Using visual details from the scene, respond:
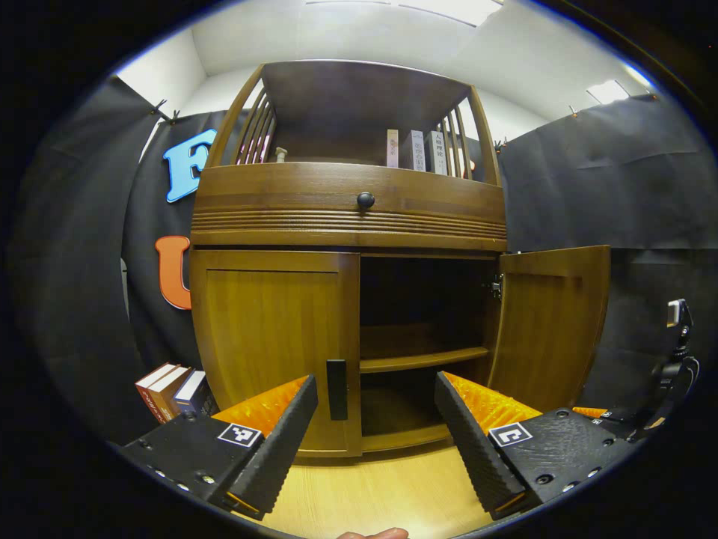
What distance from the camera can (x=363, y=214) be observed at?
1.081 ft

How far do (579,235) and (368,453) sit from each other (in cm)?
107.1

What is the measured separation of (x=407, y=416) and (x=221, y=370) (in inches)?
17.49

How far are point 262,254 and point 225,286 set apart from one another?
0.075 metres

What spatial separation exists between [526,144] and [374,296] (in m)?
1.164

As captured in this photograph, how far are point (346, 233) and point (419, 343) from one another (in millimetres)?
288

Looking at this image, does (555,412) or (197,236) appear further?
(197,236)

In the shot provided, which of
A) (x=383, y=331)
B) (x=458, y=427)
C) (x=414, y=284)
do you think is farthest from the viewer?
(x=414, y=284)

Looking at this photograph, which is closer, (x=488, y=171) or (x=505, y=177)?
(x=488, y=171)

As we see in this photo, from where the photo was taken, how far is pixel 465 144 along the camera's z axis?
49.0 centimetres

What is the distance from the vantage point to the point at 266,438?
6.8 centimetres

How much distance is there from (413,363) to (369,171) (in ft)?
1.140

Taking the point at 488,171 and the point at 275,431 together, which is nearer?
the point at 275,431

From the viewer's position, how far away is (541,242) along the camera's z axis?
824 mm

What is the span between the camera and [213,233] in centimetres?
29.0

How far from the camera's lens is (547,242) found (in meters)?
0.790

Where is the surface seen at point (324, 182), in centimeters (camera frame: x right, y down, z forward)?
(-5.2, -14.2, 32.2)

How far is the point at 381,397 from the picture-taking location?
1.917 ft

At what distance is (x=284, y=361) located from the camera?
0.326 metres

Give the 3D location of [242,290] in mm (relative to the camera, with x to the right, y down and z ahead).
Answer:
(-164, 33, 306)

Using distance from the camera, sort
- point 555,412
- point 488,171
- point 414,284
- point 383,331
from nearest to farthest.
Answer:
1. point 555,412
2. point 488,171
3. point 383,331
4. point 414,284

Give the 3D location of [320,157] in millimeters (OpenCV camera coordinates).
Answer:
(-134, -413, 698)

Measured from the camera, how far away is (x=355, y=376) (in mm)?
345
